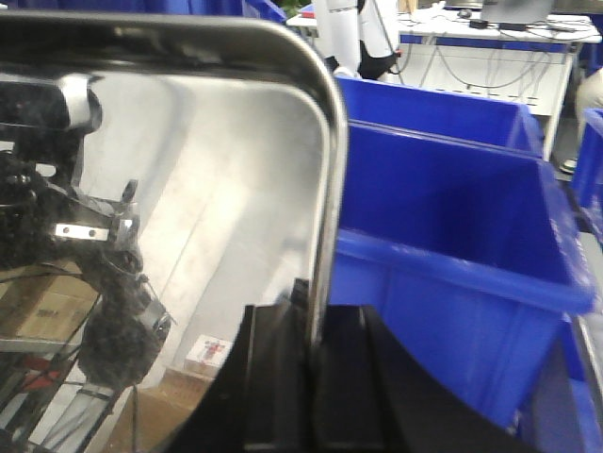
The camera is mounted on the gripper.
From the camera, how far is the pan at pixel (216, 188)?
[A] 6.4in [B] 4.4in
A
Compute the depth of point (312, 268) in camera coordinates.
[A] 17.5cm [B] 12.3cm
B
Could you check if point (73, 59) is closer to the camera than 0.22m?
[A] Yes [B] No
A
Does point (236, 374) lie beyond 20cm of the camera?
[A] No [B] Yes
A
